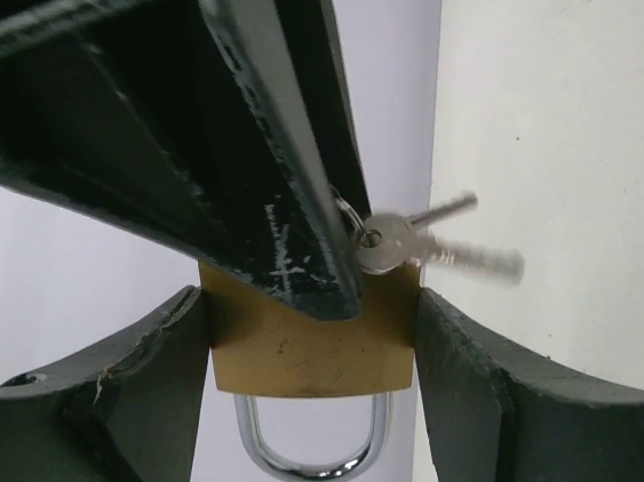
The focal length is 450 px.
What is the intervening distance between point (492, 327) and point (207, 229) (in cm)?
45.1

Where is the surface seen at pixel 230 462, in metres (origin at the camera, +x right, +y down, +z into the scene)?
(-0.123, 0.298, 0.596)

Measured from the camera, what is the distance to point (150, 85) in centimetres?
7.3

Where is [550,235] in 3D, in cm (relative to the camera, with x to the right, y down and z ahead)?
(21.0, -0.5, 41.4)

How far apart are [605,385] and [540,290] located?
0.381 m

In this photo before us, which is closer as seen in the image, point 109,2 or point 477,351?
point 109,2

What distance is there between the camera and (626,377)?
1.069 ft

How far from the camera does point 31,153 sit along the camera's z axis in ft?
0.281

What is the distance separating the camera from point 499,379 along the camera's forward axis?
0.077 m

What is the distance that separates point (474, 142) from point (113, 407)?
0.553 m

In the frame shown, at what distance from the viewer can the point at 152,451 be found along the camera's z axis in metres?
0.090

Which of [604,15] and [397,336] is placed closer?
[397,336]

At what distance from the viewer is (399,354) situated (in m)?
0.140

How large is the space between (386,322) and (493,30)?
52.2cm

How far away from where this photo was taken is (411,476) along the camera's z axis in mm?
631

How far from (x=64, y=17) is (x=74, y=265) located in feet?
1.912

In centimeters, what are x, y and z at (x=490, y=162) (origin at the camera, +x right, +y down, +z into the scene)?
(19.4, -9.0, 52.0)

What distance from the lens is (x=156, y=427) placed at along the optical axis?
0.092 m

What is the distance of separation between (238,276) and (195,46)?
0.170 feet

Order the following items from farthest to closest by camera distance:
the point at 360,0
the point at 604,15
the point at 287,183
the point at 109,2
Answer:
the point at 360,0 → the point at 604,15 → the point at 287,183 → the point at 109,2

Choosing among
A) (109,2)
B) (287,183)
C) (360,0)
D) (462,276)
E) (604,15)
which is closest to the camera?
(109,2)

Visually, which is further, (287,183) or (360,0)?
(360,0)

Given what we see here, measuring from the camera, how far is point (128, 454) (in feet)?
0.258
